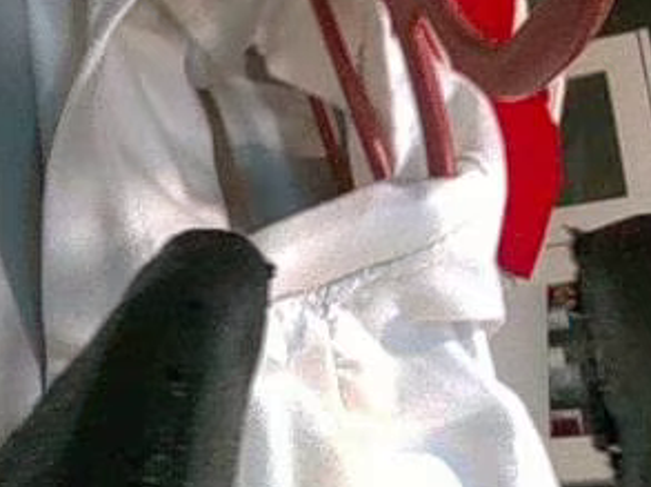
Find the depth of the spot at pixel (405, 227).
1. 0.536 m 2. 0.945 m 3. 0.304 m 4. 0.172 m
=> 4.
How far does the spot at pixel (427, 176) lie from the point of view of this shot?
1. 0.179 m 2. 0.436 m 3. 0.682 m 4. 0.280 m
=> 1.
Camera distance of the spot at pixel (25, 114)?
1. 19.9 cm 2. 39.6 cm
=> 1.
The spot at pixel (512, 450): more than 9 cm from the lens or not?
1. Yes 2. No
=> 1.
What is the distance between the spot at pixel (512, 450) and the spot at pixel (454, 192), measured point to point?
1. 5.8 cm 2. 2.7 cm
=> 1.
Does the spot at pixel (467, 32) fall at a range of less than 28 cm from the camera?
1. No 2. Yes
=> 2.
